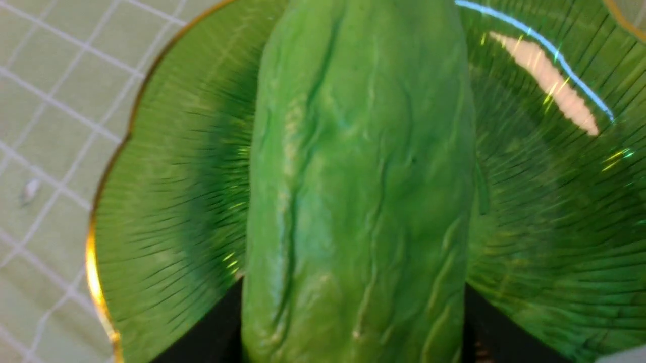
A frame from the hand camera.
Operator: does the spot at [29, 259] sit closer to the lens than the spot at [524, 331] does
Robot: No
Operator: does the vegetable seen at [361, 191] sit closer to the lens than the spot at [110, 263] does
Robot: Yes
Operator: does the plate seen at [167, 211] sit closer to the lens than the spot at [90, 31] does
Robot: Yes
Operator: does the spot at [266, 334] sit closer to the lens than the spot at [147, 281] does
Robot: Yes
Operator: What's the depth of the spot at [617, 98] in this frame? (in centimeters)
Robot: 20.0
Operator: How far off is the spot at [90, 31] from the vegetable seen at [361, 191]? (in centimeters)
Robot: 32.4
